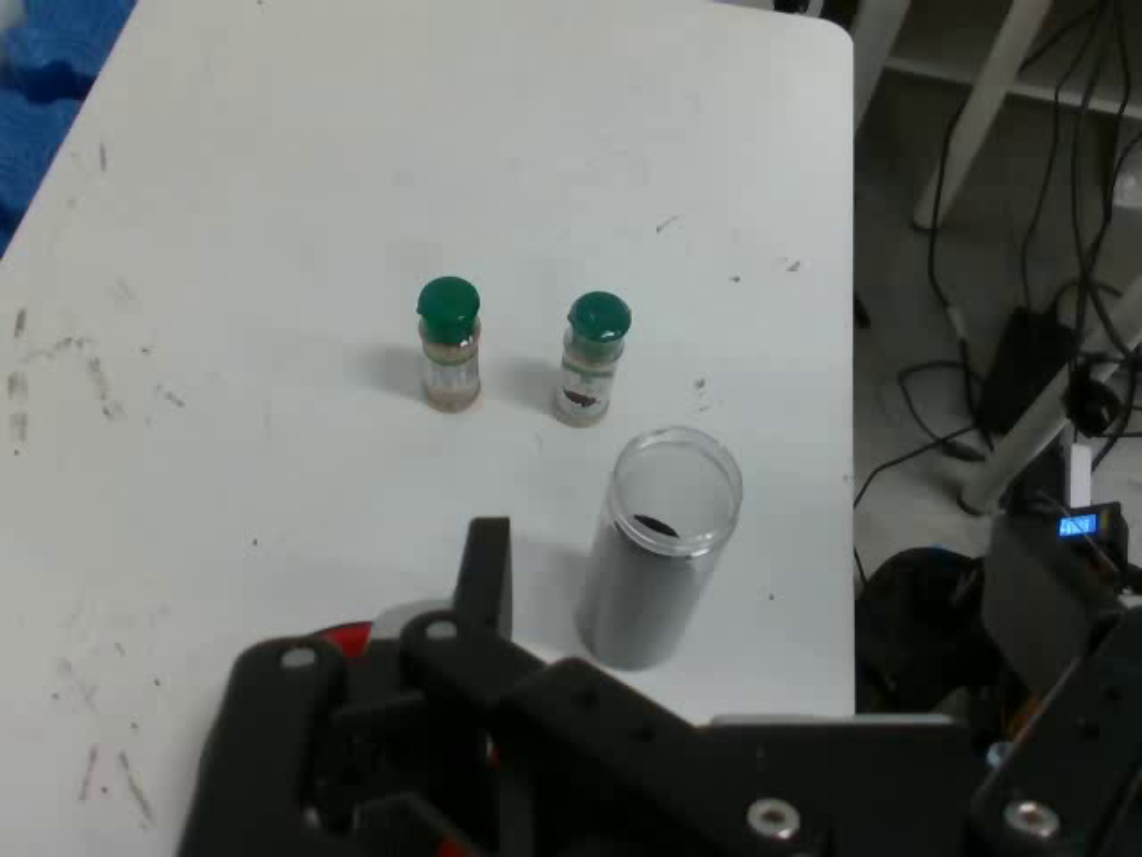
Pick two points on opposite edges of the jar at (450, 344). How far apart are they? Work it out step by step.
Physical span ≈ 3.3 cm
Endpoints: (423, 344), (477, 344)
Apparent span = 477 − 423 = 54 px
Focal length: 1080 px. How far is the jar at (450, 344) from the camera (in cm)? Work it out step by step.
Distance from the camera = focal length × physical span / apparent span = 1080 × 3.3 / 54 = 66.0 cm
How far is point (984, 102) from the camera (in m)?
1.365
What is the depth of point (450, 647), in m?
0.135
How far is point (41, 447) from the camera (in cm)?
67.7
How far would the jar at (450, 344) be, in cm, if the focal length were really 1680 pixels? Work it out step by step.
Distance from the camera = focal length × physical span / apparent span = 1680 × 3.3 / 54 = 102.7 cm
